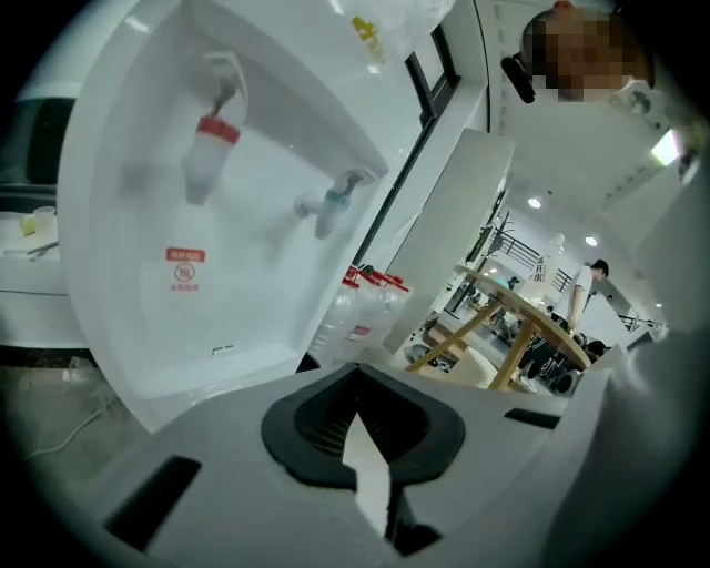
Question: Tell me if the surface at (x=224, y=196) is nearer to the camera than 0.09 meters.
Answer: nope

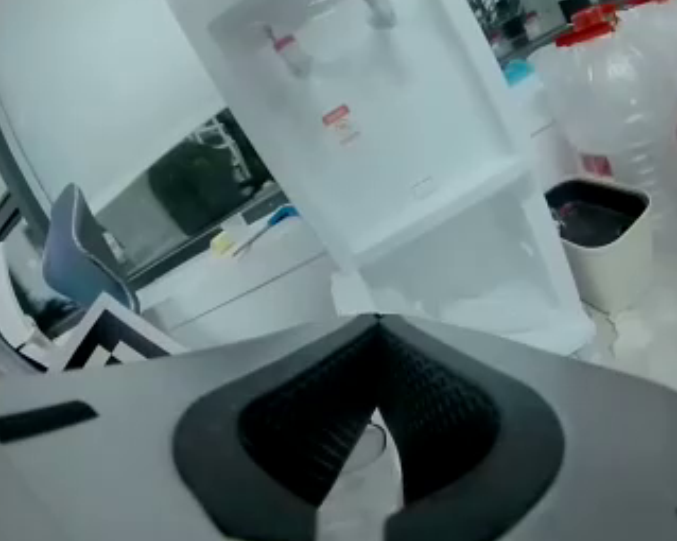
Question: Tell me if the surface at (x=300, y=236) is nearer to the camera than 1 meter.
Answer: yep

